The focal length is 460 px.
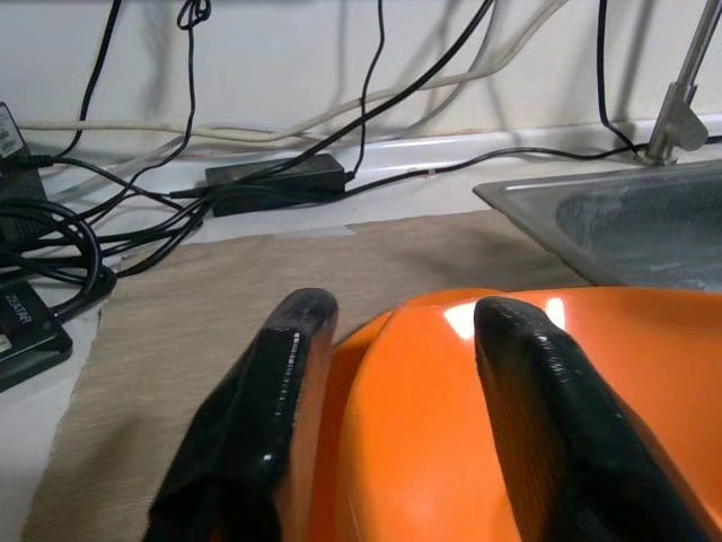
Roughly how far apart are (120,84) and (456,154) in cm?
36.0

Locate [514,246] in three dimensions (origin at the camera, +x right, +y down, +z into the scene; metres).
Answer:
(0.125, -0.022, 0.384)

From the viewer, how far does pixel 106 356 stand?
0.27 metres

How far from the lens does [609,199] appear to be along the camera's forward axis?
0.51 m

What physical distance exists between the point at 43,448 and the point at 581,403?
24.8 centimetres

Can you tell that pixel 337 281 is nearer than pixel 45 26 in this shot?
Yes

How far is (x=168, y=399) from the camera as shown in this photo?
0.24 m

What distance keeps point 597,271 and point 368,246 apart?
0.588 feet

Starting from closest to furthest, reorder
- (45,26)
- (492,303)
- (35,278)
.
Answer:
(492,303), (35,278), (45,26)

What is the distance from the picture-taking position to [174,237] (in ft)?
1.21

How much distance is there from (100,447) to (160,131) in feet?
1.07

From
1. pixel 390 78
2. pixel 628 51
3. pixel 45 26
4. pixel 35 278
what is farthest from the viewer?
pixel 628 51

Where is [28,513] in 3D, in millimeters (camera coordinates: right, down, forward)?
(-140, 99, 190)

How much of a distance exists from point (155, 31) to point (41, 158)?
153 millimetres

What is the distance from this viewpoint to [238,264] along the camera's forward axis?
14.06 inches

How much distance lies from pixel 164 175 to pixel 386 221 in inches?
8.99

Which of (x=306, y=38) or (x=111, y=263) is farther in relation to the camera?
(x=306, y=38)

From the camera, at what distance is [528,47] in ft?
1.69

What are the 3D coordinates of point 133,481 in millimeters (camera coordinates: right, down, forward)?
(-103, 92, 201)

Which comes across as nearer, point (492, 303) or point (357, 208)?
point (492, 303)

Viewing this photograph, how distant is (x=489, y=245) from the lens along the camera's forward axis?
1.266 ft

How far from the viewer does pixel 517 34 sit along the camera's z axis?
0.50m

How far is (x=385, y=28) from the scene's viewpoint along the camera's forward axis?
465 millimetres
